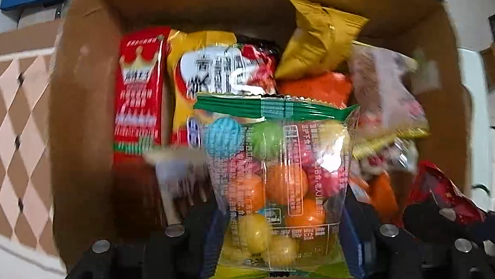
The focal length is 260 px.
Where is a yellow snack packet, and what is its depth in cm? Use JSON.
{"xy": [318, 46], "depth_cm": 21.3}
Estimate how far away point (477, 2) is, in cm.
142.8
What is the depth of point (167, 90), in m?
0.229
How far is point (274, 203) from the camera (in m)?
0.094
